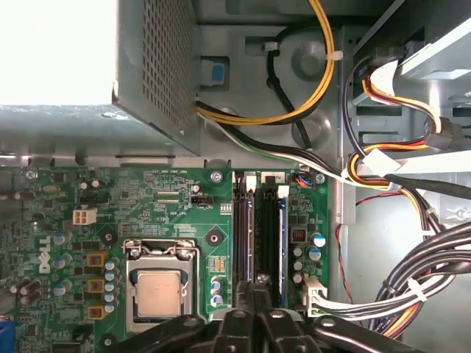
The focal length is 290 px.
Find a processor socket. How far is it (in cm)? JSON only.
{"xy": [158, 290], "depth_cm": 20.0}
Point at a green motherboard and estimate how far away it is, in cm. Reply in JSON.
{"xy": [67, 220], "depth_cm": 20.5}
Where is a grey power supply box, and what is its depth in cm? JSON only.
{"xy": [158, 66], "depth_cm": 10.2}
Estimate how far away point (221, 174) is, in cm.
20.6
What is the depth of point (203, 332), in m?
0.099
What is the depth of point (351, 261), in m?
0.218
